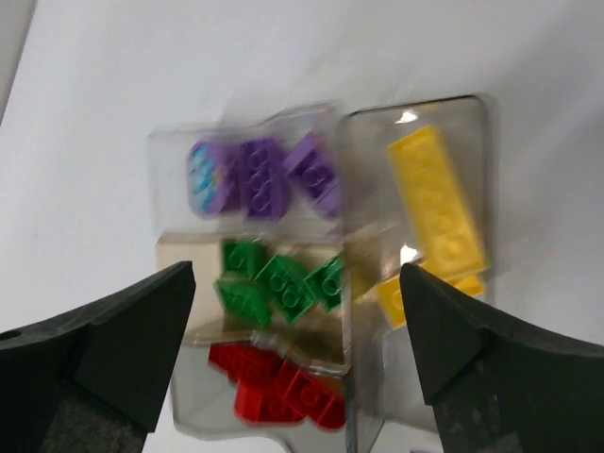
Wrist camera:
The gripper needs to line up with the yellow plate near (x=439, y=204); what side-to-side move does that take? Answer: Centering the tool tip on the yellow plate near (x=439, y=204) calls for a sideways translation of 8.2 cm to the right.
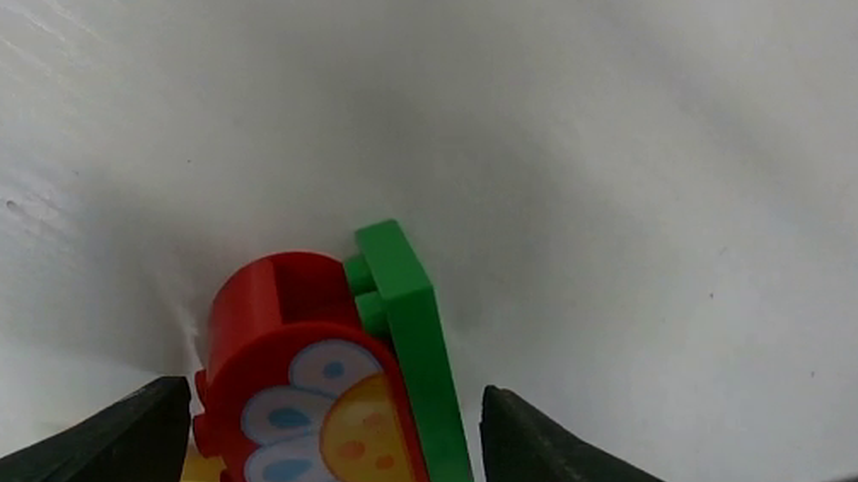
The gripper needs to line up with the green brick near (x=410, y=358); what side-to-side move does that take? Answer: Centering the tool tip on the green brick near (x=410, y=358) calls for a sideways translation of 1.6 cm to the right.
